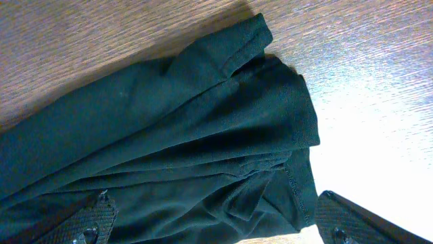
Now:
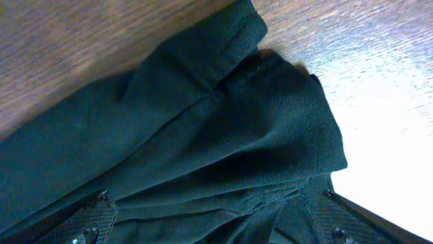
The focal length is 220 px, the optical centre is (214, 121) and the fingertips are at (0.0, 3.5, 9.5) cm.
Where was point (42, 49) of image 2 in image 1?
[99, 39]
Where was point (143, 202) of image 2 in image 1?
[159, 165]
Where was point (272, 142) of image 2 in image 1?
[267, 120]
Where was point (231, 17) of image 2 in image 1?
[249, 27]
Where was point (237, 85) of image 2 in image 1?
[247, 76]
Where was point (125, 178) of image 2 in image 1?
[151, 137]
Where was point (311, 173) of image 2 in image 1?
[294, 146]
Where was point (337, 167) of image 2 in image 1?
[313, 143]
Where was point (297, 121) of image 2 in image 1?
[287, 106]
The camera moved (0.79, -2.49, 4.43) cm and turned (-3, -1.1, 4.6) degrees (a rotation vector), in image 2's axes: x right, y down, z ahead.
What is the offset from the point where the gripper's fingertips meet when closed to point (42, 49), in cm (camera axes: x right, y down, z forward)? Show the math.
Same point in image 1: (99, 39)
Lens distortion: small
Corrected for the turn = (99, 39) rotated by (3, 1.1, -4.6) degrees = (95, 36)
Parallax in x = 95 - 42 = 53 px
Pixels from centre = 95 - 214 = -119 px
Depth = (focal length * move right - pixels from centre * move ahead) / parallax = (220 * 0.79 - (-119) * 4.43) / 53 = (173.8 - (-527.17)) / 53 = 700.97 / 53 = 13.2 cm
Right of the camera = (x - centre x) * depth / focal length = (42 - 214) * 13.2 / 220 = -10.3 cm
Down from the camera = (y - centre y) * depth / focal length = (49 - 121) * 13.2 / 220 = -4.3 cm
Offset = (right, down, depth) - fingertips = (-10.3, -4.3, 13.2) - (0.0, 3.5, 9.5) = (-10.3, -7.8, 3.7) cm
Between the fingers? no
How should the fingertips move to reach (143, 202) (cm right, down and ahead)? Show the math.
Same point in image 1: (159, 165)
Lens distortion: small
Corrected for the turn = (159, 165) rotated by (3, 1.1, -4.6) degrees = (167, 157)
Parallax in y = 157 - 202 = -45 px
Pixels from centre = 157 - 121 = 36 px
Depth = (focal length * move down - pixels from centre * move ahead) / parallax = (220 * (-2.49) - 36 * 4.43) / (-45) = (-547.8 - 159.48) / (-45) = -707.28 / (-45) = 15.7 cm
Right of the camera = (x - centre x) * depth / focal length = (143 - 214) * 15.7 / 220 = -5.1 cm
Down from the camera = (y - centre y) * depth / focal length = (202 - 121) * 15.7 / 220 = 5.8 cm
Offset = (right, down, depth) - fingertips = (-5.1, 5.8, 15.7) - (0.0, 3.5, 9.5) = (-5.1, 2.3, 6.2) cm
Between the fingers? no
